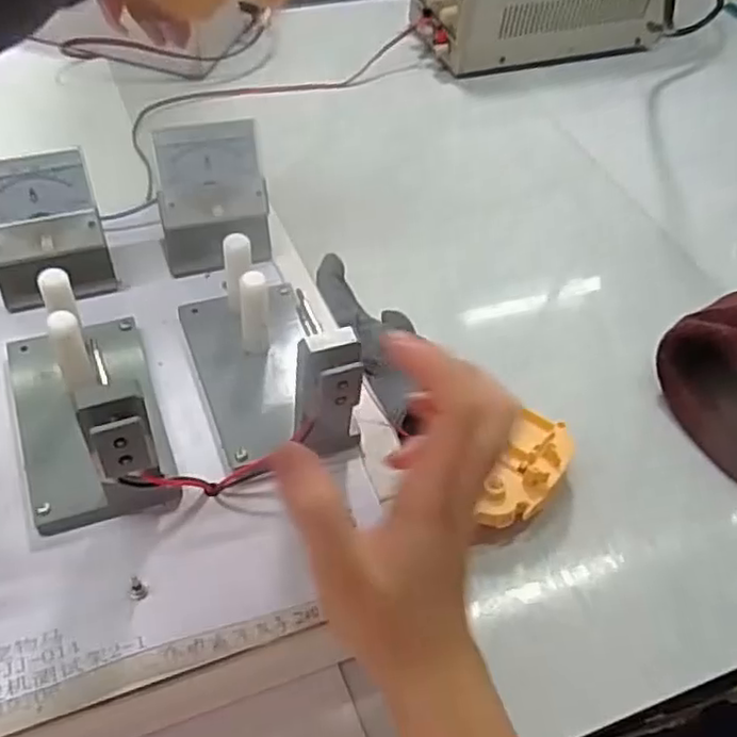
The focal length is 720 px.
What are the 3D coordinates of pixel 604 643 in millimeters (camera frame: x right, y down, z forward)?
(130, 154, 392)

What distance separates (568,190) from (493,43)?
0.668 feet

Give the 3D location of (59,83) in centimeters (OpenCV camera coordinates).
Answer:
(-30.5, -27.5, 71.1)

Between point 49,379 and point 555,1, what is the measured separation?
64.7cm

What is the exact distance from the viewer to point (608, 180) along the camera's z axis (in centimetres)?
67.6

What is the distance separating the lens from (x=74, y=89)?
70.4 cm

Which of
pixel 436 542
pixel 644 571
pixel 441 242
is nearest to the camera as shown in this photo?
pixel 436 542

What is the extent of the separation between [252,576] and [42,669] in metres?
0.097

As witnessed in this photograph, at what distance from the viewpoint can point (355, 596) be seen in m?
0.261

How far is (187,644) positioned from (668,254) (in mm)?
511

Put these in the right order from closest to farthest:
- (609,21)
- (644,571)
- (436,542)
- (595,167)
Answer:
1. (436,542)
2. (644,571)
3. (595,167)
4. (609,21)

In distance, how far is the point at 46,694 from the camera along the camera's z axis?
0.925ft

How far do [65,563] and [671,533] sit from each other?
1.152 feet

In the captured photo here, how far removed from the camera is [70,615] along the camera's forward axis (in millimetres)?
305

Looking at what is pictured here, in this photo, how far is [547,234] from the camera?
2.054 ft

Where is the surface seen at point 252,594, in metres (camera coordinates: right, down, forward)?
(-0.054, 0.106, 0.323)

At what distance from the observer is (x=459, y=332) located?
549 mm

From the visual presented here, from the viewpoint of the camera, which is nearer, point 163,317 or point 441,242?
point 163,317

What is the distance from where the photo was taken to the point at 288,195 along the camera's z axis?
0.623m

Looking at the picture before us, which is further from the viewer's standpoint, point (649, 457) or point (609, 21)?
point (609, 21)

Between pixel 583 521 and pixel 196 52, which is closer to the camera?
pixel 583 521

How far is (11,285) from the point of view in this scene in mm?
414

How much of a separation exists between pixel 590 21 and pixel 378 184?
1.104 feet
